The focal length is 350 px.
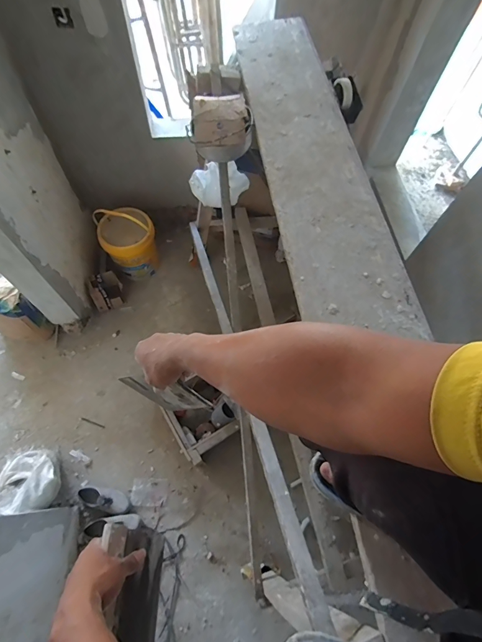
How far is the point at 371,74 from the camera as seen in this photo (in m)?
1.673

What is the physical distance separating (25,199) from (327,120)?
125.0cm

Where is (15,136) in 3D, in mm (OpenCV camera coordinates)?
(-933, -761, 1427)

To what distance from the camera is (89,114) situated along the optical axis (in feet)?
5.753

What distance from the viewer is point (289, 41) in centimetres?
122.3

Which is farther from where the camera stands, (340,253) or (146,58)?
(146,58)

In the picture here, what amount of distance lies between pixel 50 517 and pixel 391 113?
235.2 cm

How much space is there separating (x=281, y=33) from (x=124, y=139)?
103.1 cm

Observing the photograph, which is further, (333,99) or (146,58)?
(146,58)

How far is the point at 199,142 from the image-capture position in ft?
3.347

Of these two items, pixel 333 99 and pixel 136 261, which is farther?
pixel 136 261

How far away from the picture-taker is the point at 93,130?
182.2 cm

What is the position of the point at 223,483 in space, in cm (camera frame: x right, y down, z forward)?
(-9.2, 87.6, 185.5)

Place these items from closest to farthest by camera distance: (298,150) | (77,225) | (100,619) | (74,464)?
(100,619) < (298,150) < (74,464) < (77,225)

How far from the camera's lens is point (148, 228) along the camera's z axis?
2.023 metres

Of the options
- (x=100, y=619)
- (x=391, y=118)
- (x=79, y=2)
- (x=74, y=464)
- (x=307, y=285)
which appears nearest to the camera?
(x=100, y=619)

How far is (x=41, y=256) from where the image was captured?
61.96 inches

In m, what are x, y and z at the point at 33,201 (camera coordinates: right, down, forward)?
(-0.922, -0.532, 1.537)

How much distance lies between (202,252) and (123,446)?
1163mm

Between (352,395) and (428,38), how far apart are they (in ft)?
5.894

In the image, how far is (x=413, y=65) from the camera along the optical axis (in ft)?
4.821

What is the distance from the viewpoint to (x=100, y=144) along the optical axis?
1.895 m

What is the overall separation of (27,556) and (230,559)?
895 mm
